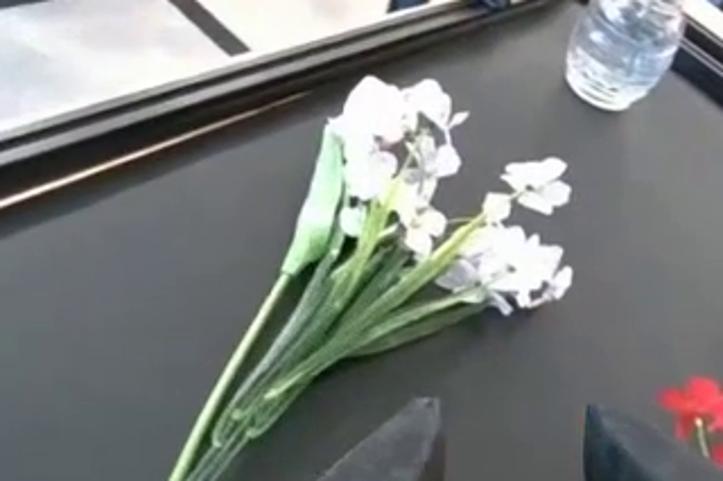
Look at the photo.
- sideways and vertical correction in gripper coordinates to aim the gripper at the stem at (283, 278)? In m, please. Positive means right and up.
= -0.089, -0.044
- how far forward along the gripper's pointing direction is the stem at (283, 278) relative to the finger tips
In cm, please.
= 22.0
